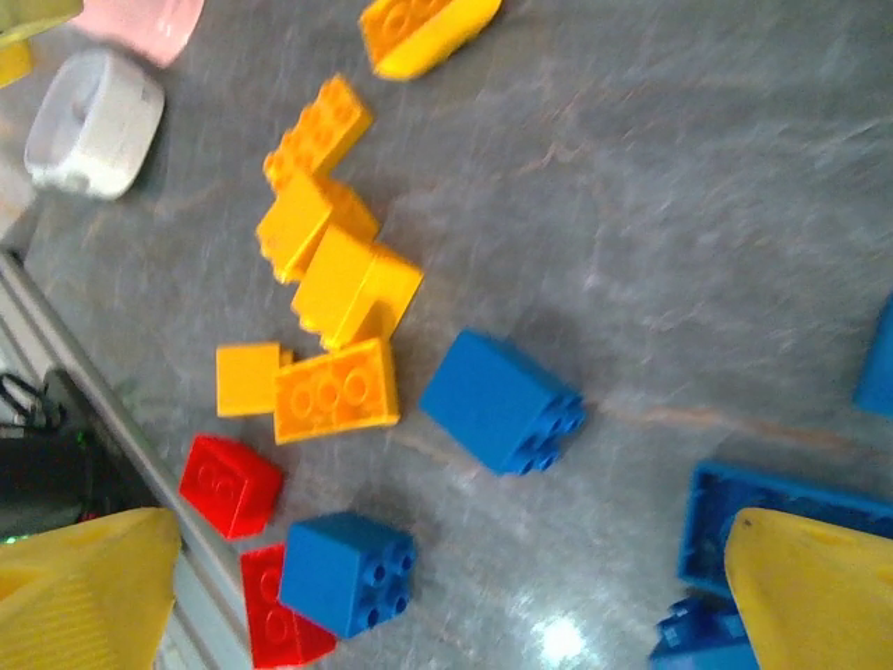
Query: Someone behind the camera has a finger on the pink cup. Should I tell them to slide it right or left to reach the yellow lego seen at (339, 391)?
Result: right
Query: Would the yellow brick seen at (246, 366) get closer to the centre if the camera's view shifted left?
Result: yes
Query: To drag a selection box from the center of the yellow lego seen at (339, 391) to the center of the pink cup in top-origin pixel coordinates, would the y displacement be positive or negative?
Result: negative
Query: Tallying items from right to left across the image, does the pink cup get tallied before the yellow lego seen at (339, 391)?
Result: no
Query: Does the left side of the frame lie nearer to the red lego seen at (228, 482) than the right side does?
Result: yes
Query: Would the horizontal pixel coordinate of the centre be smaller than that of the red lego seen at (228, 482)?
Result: no
